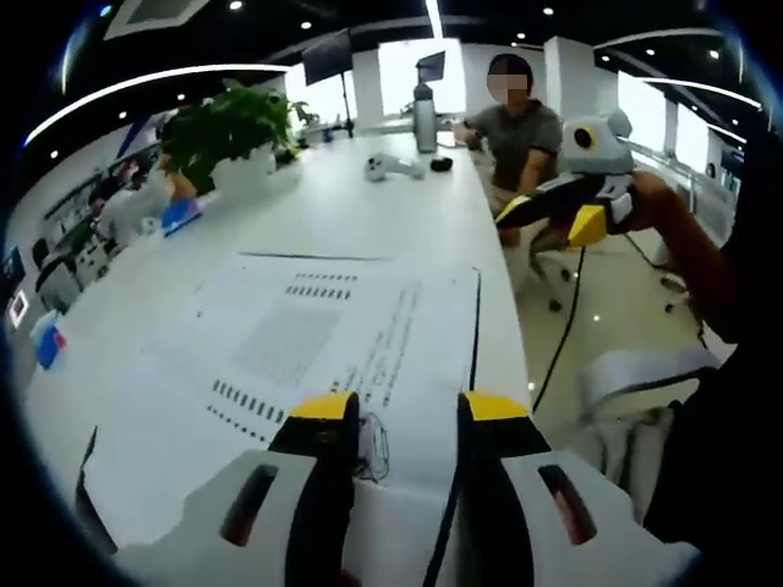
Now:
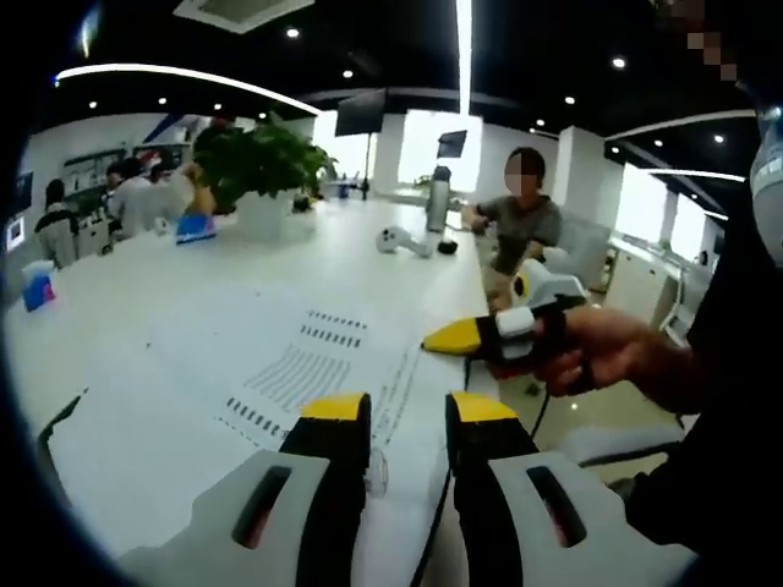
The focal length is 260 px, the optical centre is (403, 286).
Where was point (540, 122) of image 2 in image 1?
[521, 36]
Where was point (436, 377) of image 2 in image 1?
[439, 314]
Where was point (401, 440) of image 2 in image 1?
[402, 396]
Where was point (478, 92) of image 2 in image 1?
[449, 14]
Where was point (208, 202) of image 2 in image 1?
[189, 186]
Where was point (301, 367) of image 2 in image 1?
[287, 328]
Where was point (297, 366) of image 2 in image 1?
[283, 328]
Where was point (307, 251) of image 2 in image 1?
[296, 199]
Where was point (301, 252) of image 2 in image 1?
[287, 204]
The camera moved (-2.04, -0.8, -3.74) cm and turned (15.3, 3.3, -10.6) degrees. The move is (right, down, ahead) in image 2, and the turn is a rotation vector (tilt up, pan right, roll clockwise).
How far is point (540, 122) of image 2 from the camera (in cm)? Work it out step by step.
Same point in image 1: (521, 36)
Lens distortion: too large to triangulate
Depth by eye ≈ 391.5 cm
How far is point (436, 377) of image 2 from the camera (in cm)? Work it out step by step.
Same point in image 1: (439, 314)
Lens distortion: small
Without the rotation = (439, 314) rotated by (-15.3, -3.3, 10.6) degrees = (413, 393)
Shift in x = 413 − 436 = -23 px
Pixels from centre = 413 − 403 = 10 px
Depth = (focal length × move right − pixels from centre × move ahead) ÷ shift = (260 × (-2.04) − 10 × (-3.74)) ÷ (-23) = (-530.4 − (-37.4)) ÷ (-23) = -493 ÷ (-23) = 21.4 cm
